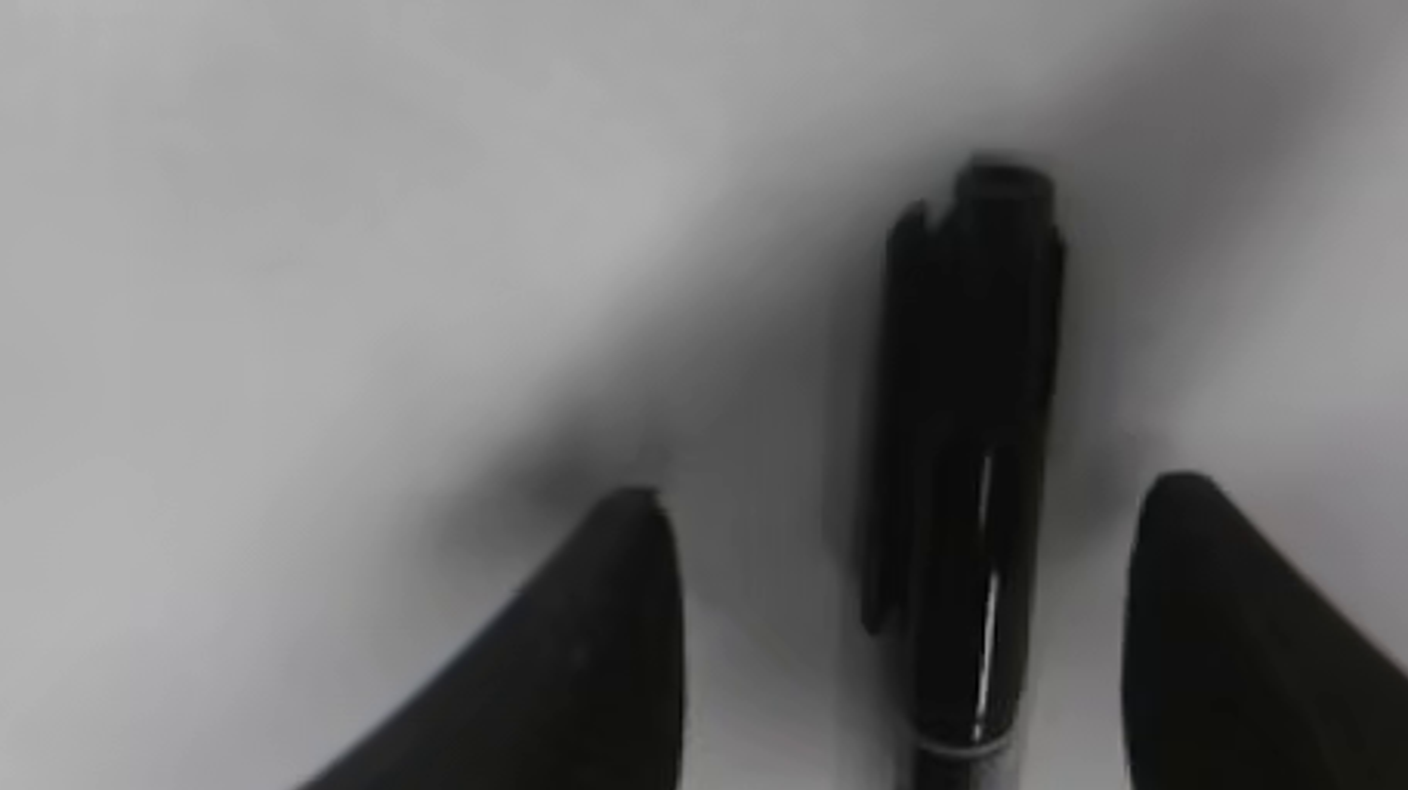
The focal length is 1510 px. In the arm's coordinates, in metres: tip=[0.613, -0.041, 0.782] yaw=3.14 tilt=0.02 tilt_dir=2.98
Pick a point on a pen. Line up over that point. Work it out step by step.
Pen: at (971, 276)
Where the gripper would land: (910, 595)
Error right in the picture ~ 0.004 m
Error up in the picture ~ 0.028 m
Picture right, in the arm's axes = (cos(yaw), sin(yaw)) = (cos(3.14), sin(3.14)) = (-1.000, 0.002)
Picture up, in the arm's axes = (-sin(yaw), cos(yaw)) = (-0.002, -1.000)
Move = error right * picture right + error up * picture up = 0.004 * (-1.000, 0.002) + 0.028 * (-0.002, -1.000) = (-0.004, -0.028) m
Goal = tip + move = (0.613, -0.041) + (-0.004, -0.028) = (0.609, -0.069) m
Distance to move = sqrt((-0.004)**2 + (-0.028)**2) = 0.028 m
Lined up already (within 0.02 m)? 0.028 >= 0.02, so no
